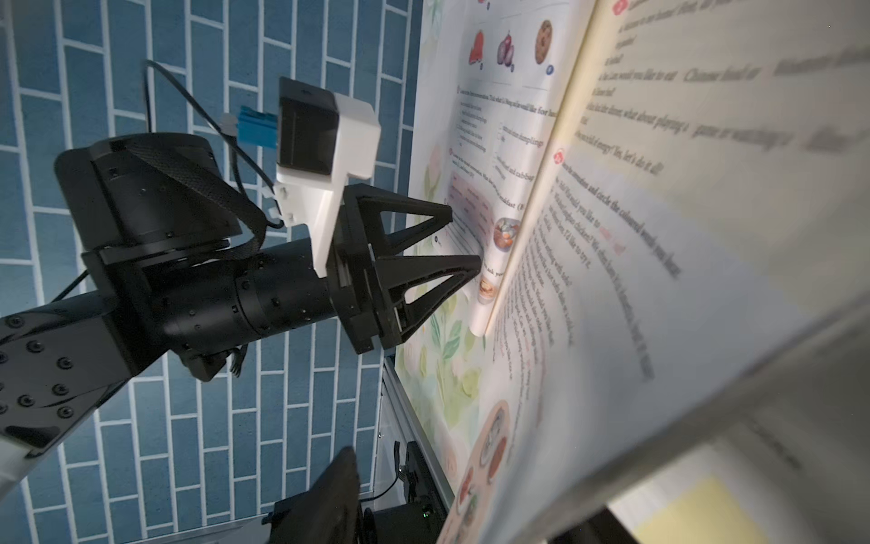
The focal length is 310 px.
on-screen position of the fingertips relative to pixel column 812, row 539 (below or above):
above
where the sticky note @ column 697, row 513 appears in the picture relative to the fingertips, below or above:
below
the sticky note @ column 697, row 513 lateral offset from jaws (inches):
3.3 right
